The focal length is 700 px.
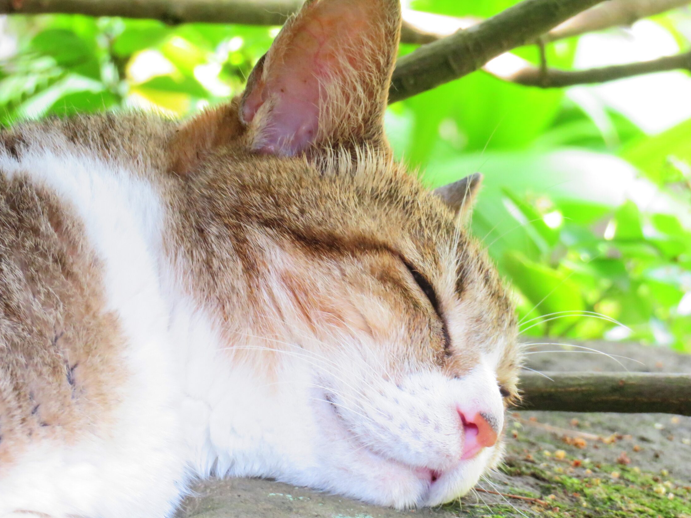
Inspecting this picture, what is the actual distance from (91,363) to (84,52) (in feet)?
7.94

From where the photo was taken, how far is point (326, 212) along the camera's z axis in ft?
5.41

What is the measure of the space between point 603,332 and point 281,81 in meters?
3.06

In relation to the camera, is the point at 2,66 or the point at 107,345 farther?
the point at 2,66

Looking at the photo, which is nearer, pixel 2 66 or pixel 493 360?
pixel 493 360

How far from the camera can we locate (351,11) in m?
1.66

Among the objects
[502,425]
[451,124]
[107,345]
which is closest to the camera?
[107,345]

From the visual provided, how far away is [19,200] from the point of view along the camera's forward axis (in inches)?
56.5

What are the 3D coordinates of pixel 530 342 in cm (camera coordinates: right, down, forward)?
(82, 37, 309)

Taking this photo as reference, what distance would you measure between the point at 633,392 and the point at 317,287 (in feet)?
3.04

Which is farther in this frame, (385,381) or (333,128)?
(333,128)

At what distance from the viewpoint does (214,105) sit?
6.08ft

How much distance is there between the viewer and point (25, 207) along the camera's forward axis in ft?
4.68

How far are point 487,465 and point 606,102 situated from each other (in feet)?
12.3

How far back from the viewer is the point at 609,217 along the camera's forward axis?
4.57m

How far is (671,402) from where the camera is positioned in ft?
5.93

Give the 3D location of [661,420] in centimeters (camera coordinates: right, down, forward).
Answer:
(123, 63, 269)

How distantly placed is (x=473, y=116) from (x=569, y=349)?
2066mm

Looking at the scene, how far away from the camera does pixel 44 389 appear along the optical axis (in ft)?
4.10

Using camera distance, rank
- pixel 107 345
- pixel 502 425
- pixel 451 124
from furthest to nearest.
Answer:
pixel 451 124 → pixel 502 425 → pixel 107 345

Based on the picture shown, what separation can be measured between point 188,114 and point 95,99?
1.34 meters

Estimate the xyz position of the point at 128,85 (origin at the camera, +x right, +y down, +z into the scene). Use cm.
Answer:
(-116, -93, 373)

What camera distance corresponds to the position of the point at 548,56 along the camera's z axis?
4416 mm
